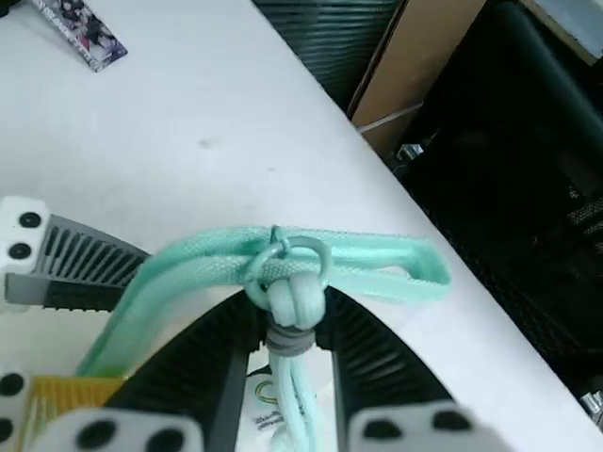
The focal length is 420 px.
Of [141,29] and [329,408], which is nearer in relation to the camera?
[329,408]

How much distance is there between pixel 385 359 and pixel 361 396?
0.014 m

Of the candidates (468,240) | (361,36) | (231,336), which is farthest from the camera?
(361,36)

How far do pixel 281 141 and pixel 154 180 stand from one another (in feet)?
0.490

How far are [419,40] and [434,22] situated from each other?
51 millimetres

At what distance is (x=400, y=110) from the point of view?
4.236 ft

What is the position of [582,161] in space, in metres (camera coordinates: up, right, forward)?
(0.066, 0.277, 0.436)

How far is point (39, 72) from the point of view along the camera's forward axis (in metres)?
0.392

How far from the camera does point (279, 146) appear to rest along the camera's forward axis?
46.7 cm

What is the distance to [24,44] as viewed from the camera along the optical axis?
0.400 m

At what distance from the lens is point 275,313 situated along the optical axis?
12.3 centimetres

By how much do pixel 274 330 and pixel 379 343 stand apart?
0.117 feet

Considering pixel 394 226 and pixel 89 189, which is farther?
pixel 394 226

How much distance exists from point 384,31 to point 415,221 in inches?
27.03

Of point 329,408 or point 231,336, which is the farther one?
point 329,408

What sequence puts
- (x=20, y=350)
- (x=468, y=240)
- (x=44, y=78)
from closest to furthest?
(x=20, y=350) < (x=44, y=78) < (x=468, y=240)

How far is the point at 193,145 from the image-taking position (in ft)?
1.381

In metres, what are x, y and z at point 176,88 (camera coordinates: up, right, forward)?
(0.145, -0.143, 0.450)

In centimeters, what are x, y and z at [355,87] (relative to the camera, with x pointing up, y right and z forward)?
(36.7, 11.4, 111.9)

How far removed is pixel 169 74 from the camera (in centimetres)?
45.5

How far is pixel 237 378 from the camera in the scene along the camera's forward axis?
0.105m

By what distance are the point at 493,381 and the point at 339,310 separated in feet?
1.194

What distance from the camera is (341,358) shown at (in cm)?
10.3
